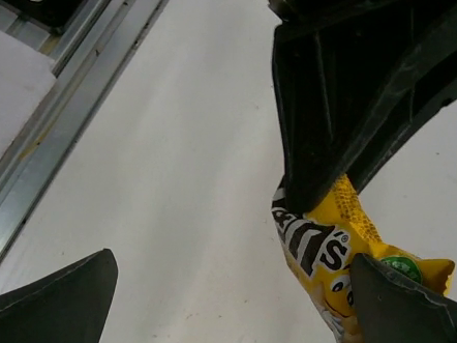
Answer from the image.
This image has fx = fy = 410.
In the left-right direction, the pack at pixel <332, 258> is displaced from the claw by 4.0 cm right.
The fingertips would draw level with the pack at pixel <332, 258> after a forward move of 1.1 cm.
